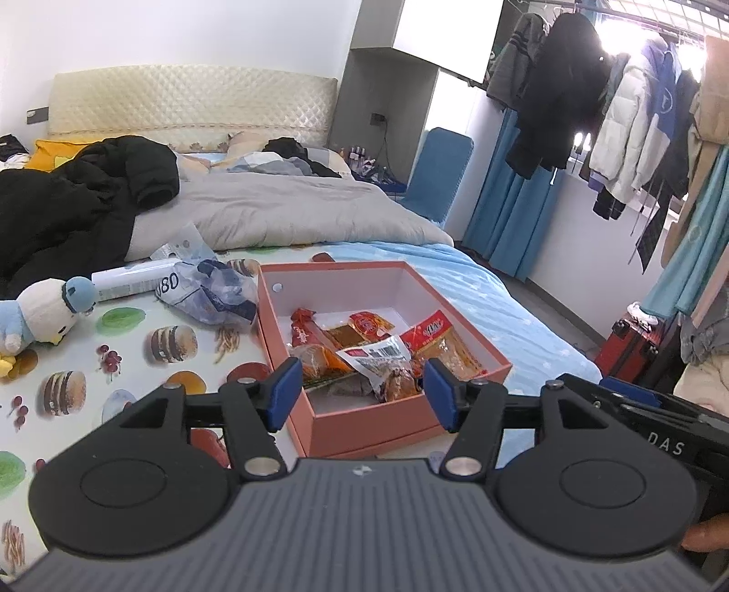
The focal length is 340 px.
**Question:** Find a crumpled plastic bag. Give the pixel, then the depth in cm.
**Answer:** (210, 292), 54.4 cm

**Question:** At which pixel can you see a blue sheet, and how far away, in cm?
**Answer:** (501, 301), 89.9 cm

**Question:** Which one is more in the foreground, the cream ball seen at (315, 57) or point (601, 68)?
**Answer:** I can't spot any cream ball.

